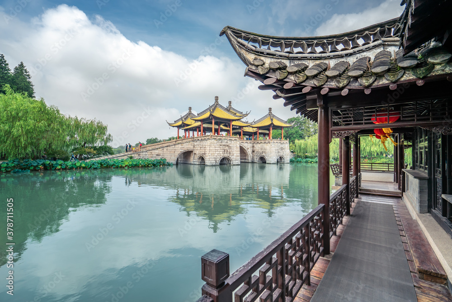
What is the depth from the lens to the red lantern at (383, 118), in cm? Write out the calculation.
Edges: (371, 118), (399, 117)
Actual size across the view ~ 34.2 cm
Apparent size = sqrt((399 - 371)**2 + (118 - 117)**2) = 28 px
Focal length ~ 210 px
Depth = focal length * actual size / apparent size = 210 * 34.2 / 28 = 256.5 cm
